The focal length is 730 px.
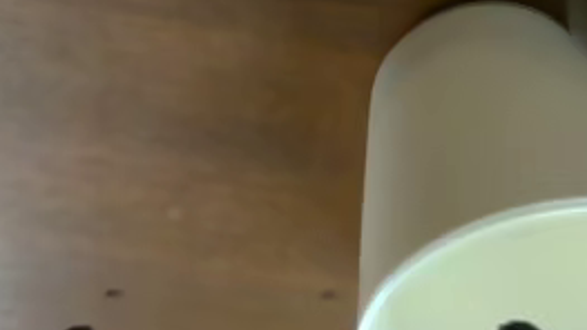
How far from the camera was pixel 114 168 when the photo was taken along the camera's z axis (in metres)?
0.225

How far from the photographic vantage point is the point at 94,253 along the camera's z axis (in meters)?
0.251

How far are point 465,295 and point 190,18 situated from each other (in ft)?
0.324

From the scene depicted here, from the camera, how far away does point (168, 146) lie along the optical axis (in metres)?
0.220

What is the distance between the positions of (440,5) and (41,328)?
0.630 ft

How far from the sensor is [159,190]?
232 millimetres

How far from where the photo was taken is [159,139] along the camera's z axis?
21.8 centimetres

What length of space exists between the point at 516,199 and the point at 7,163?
0.162 m

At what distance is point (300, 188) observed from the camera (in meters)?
0.230

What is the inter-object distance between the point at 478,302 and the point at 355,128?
6.4 centimetres

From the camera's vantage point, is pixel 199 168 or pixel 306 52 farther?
pixel 199 168

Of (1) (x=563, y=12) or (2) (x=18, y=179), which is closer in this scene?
(1) (x=563, y=12)

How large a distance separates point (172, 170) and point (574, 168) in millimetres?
132

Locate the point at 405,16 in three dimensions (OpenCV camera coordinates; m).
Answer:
(0.030, -0.039, 0.189)

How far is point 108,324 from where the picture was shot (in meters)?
0.277

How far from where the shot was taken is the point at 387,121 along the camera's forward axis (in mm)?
171

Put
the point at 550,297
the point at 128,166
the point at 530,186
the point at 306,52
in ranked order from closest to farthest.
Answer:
the point at 530,186
the point at 550,297
the point at 306,52
the point at 128,166

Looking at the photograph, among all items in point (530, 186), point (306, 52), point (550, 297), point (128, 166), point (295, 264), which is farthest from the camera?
point (295, 264)

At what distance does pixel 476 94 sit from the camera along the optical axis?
150 millimetres

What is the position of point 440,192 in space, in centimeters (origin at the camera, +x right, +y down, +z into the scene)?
(2.7, 0.5, 13.3)

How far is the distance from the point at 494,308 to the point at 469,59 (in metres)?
0.060

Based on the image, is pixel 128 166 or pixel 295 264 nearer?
pixel 128 166

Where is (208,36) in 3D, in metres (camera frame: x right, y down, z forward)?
(-0.023, -0.035, 0.194)
